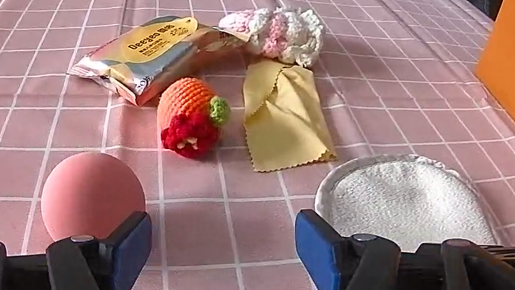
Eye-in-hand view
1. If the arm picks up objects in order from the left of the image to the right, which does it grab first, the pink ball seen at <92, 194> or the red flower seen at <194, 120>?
the pink ball
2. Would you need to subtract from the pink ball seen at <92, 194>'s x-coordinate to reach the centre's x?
no
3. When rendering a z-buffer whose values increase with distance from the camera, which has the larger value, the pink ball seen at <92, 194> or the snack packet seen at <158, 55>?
the snack packet
